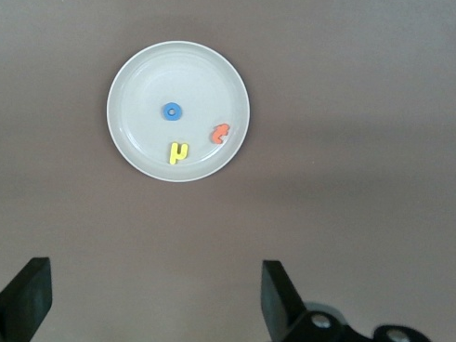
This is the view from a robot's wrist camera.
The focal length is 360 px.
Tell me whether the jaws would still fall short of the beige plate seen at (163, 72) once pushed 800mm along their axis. no
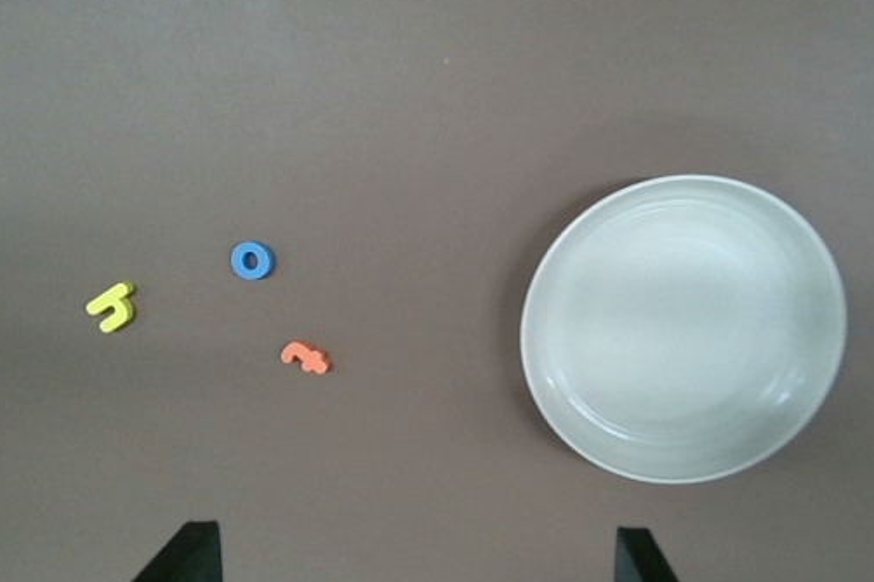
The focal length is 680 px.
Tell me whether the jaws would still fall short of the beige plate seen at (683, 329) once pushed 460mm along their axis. no
